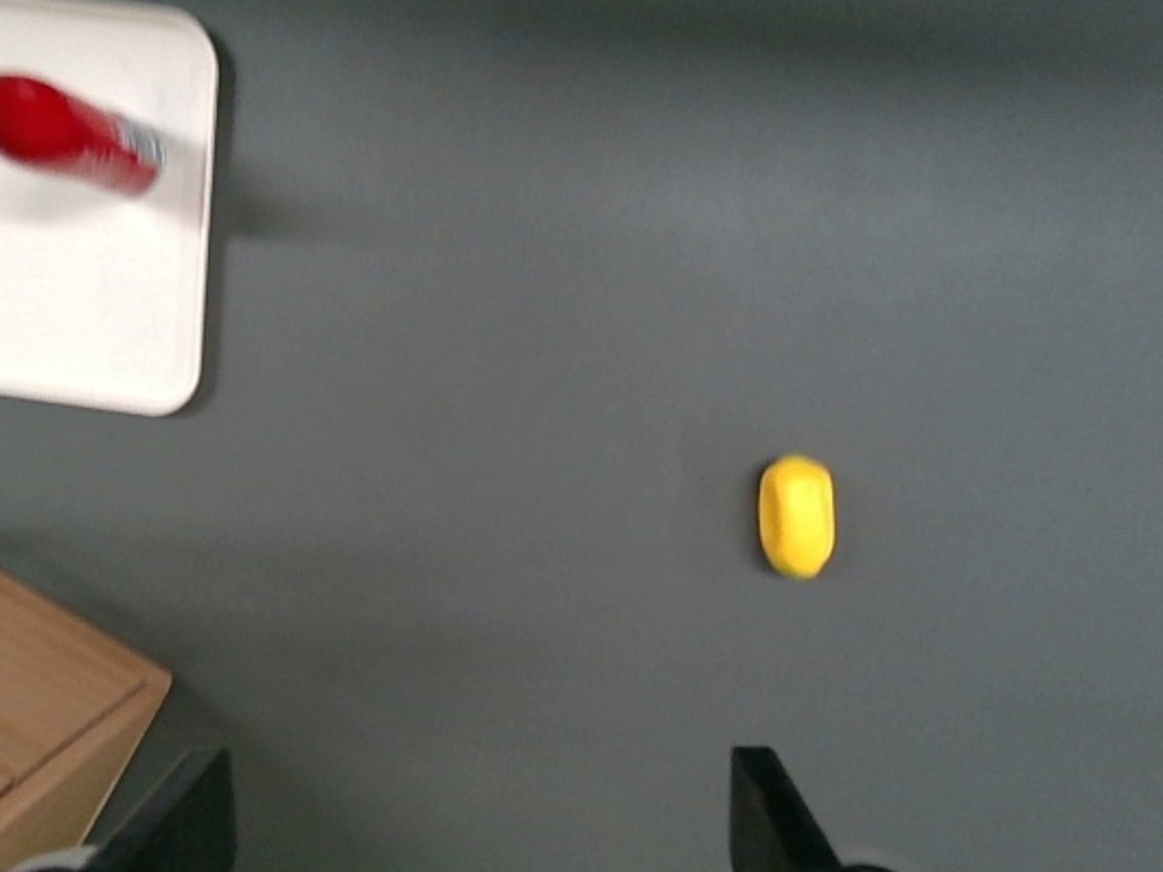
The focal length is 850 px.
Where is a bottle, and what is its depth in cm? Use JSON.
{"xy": [29, 121], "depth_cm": 44.7}
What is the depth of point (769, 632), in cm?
61.5
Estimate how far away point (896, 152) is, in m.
0.553
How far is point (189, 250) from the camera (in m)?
0.584
